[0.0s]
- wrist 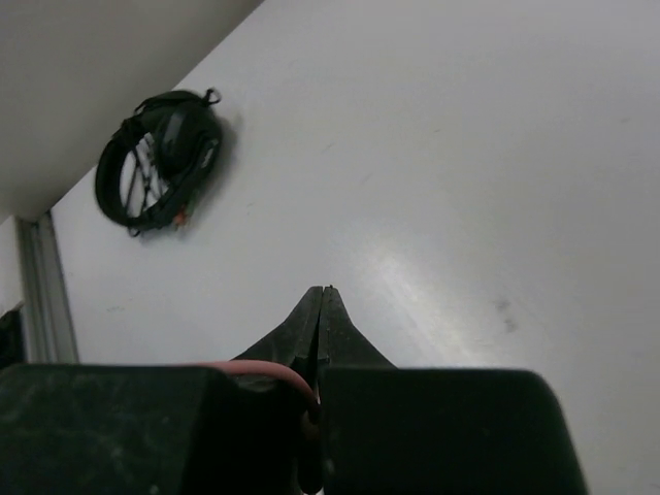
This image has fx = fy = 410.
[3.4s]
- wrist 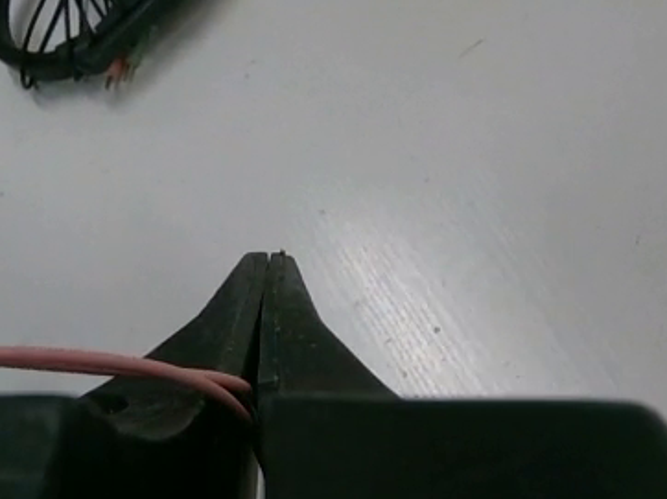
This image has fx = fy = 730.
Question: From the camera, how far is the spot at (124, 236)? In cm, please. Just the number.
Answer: 40.9

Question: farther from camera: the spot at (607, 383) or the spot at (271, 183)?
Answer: spot at (271, 183)

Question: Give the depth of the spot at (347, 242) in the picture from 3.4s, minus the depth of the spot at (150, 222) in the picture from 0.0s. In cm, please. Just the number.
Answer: -8.9

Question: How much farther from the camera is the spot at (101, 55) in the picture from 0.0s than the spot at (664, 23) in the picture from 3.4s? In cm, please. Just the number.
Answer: 21.1

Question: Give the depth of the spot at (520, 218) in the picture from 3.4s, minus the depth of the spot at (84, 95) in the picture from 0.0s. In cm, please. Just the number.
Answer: -25.1

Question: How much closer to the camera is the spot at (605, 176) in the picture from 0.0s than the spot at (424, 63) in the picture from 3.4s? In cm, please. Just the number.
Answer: 10.6

